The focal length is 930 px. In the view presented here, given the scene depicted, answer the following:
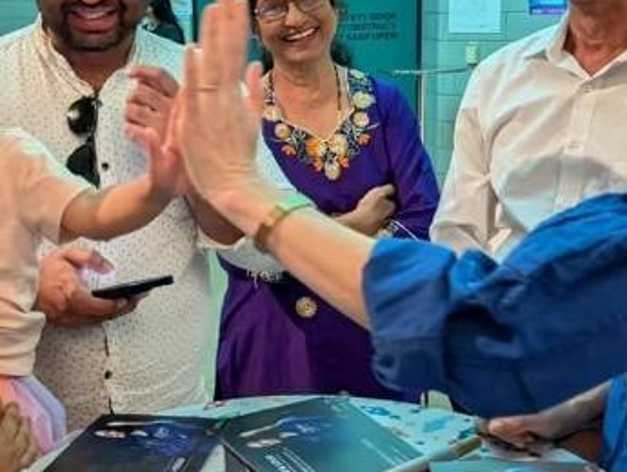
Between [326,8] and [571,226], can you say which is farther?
[326,8]

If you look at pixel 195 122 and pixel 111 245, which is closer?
pixel 195 122

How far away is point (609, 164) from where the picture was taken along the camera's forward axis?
2.00 metres

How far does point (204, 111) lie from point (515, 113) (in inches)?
43.8

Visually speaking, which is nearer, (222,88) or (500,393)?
(500,393)

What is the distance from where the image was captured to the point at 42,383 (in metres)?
1.77

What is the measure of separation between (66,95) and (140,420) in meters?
0.72

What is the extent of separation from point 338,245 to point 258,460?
0.38 m

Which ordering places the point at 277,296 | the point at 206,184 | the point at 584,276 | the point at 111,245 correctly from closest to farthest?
the point at 584,276
the point at 206,184
the point at 111,245
the point at 277,296

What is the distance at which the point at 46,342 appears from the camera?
1.78 meters

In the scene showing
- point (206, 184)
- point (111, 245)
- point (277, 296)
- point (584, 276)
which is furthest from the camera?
point (277, 296)

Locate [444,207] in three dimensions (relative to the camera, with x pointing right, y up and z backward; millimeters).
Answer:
(310, 72, -2272)

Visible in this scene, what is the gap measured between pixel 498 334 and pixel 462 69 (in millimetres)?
4895

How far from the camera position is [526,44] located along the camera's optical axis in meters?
2.24

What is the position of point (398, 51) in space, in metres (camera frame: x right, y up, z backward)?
(0.53, 1.16, -5.83)

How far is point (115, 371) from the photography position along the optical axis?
1776 millimetres

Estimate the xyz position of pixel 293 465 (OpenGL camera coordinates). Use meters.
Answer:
(-0.03, -0.31, -1.30)

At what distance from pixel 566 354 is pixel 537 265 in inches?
3.5

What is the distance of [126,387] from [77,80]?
2.02 feet

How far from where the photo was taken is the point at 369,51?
5791 mm

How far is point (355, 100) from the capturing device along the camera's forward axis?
265 cm

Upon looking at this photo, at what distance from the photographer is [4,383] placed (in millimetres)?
1566

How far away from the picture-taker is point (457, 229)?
2.25m
